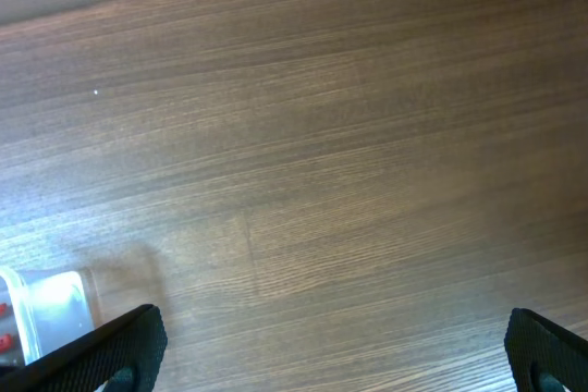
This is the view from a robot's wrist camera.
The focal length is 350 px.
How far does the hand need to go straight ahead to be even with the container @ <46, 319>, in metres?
Approx. 0.207m.

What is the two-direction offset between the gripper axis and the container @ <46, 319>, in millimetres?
308mm left, 202mm down.

